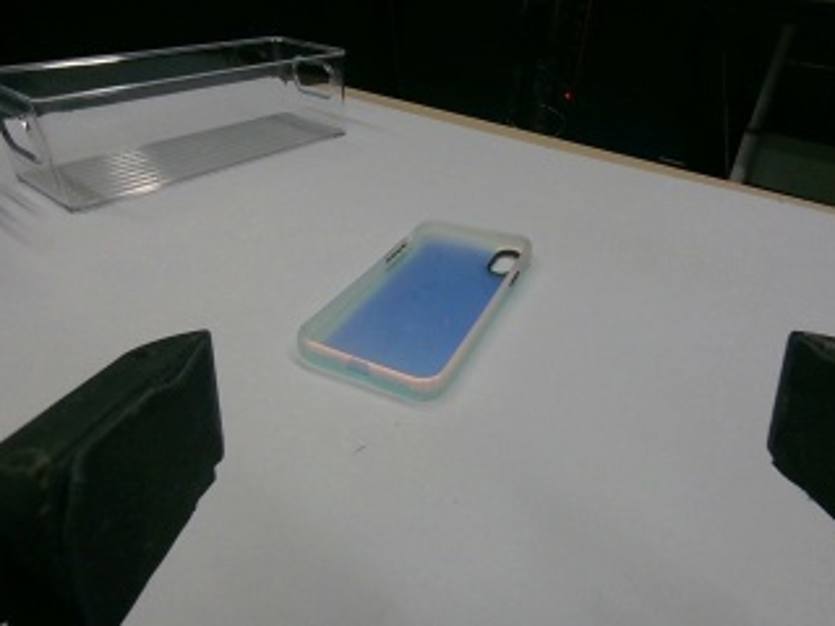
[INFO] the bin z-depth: 39.2 cm
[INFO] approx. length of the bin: 26.2 cm
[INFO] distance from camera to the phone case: 29.2 cm
